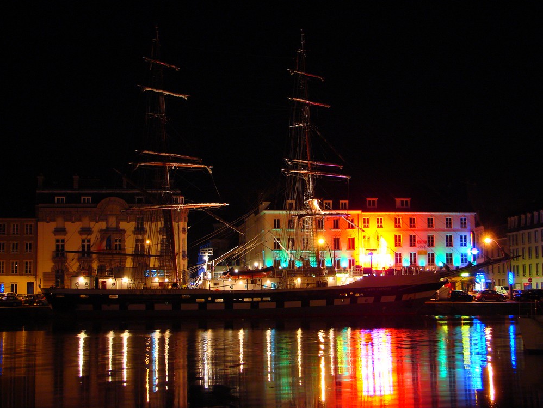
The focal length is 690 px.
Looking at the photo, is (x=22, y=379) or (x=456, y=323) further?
(x=456, y=323)

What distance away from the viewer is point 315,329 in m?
43.0

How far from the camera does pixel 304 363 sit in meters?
25.6

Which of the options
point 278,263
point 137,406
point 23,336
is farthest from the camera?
point 278,263

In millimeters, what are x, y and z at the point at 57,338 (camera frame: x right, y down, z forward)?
(-12181, 7635, 39279)

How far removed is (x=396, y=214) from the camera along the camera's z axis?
79.8 meters

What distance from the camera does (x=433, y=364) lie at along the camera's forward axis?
81.6ft

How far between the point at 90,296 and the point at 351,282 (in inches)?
874

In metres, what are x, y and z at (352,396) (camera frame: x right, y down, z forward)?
(2.22, 5.24, 18.77)

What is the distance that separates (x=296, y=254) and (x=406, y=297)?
11.7 m

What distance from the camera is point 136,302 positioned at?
5875 cm

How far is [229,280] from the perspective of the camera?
61.0m

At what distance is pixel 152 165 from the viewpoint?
62900mm

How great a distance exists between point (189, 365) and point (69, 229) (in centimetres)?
5375

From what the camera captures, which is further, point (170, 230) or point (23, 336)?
point (170, 230)

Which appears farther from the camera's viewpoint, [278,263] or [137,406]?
[278,263]

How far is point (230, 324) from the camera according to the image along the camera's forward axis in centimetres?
4985

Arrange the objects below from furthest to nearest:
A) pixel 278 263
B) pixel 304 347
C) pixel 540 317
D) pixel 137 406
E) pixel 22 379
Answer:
pixel 278 263 > pixel 304 347 > pixel 540 317 > pixel 22 379 > pixel 137 406

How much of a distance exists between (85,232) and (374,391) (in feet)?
198

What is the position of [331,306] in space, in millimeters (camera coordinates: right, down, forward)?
(4972, 8537, 57383)

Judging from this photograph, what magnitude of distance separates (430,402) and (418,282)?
41.6 meters

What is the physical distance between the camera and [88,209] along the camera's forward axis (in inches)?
2973

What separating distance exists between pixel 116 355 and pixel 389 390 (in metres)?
13.5
